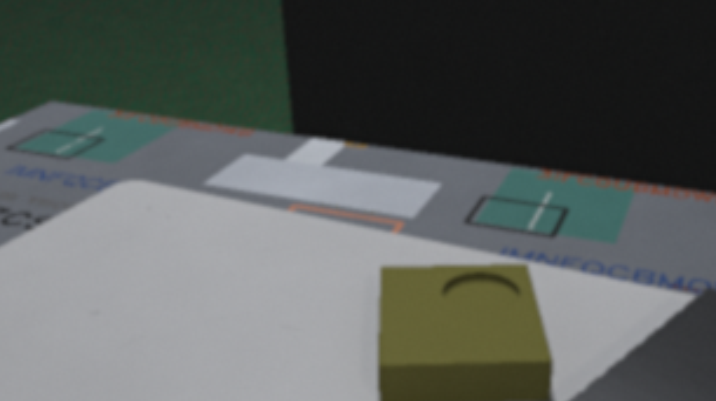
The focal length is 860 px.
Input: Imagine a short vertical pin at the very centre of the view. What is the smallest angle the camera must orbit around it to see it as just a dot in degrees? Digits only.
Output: 65
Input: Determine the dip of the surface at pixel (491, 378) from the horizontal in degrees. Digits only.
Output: 90
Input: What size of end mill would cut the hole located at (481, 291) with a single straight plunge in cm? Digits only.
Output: 3.0
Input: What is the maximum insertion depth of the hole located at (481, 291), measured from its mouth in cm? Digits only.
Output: 0.3
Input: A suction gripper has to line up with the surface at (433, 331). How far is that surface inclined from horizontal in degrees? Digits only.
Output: 0
